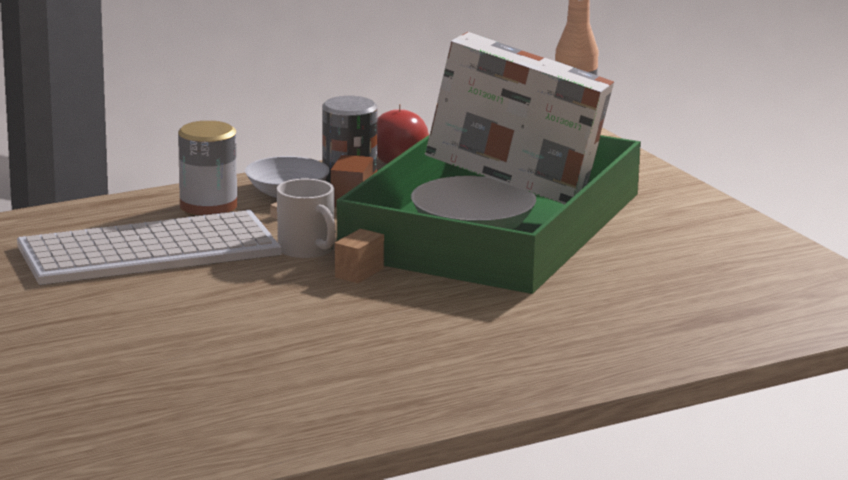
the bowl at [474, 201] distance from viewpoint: 286 centimeters
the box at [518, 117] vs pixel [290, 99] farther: Pixel [290, 99]
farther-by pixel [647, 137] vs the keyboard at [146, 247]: 278 centimeters
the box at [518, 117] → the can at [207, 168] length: 40 centimeters
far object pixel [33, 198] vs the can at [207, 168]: Pixel [33, 198]
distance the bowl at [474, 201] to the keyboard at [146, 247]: 44 centimeters
